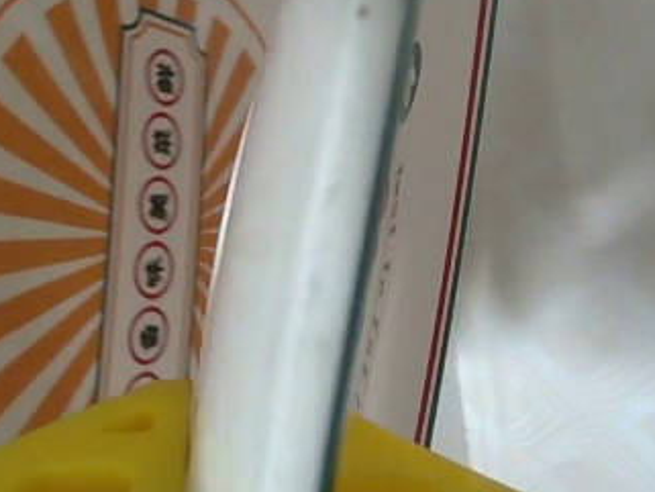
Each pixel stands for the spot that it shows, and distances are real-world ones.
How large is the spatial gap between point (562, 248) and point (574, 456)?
0.308ft

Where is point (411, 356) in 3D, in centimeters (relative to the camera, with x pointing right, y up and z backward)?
(1.9, -2.5, -19.3)

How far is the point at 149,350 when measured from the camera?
6.09 inches

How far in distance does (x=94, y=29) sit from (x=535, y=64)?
192mm

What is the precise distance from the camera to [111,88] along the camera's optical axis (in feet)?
0.460

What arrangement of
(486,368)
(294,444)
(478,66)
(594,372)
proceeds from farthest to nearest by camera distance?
1. (486,368)
2. (594,372)
3. (478,66)
4. (294,444)

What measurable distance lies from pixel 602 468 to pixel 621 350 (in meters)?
0.057

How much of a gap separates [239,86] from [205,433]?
4.76 inches

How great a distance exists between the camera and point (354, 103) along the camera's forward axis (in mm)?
60

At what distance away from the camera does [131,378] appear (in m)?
0.150

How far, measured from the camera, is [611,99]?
0.926 ft

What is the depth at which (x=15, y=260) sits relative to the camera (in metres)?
0.124

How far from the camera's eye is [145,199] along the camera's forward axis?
151 millimetres

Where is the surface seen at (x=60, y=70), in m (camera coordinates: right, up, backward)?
(-0.045, 0.030, -0.129)

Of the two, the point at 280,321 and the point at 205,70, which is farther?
the point at 205,70

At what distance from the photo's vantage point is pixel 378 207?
0.199 feet

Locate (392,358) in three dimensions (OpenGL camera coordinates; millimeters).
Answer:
(14, -25, -186)

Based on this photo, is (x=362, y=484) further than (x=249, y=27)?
No

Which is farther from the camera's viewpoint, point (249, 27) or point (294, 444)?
point (249, 27)

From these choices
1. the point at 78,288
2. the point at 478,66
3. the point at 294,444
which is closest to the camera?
the point at 294,444

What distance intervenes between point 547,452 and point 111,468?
312mm

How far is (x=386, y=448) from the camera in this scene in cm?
8.0
